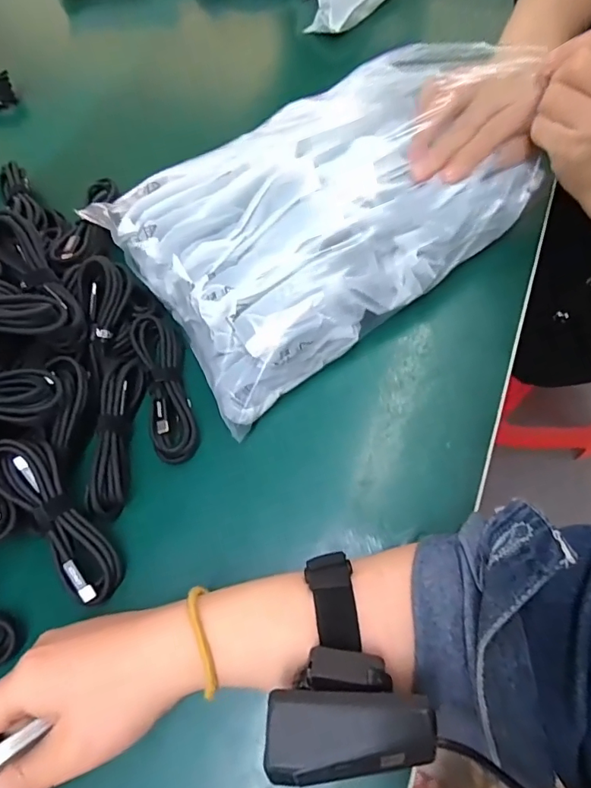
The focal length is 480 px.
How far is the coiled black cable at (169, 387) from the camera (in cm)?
34.9
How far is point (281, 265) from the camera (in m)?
0.329
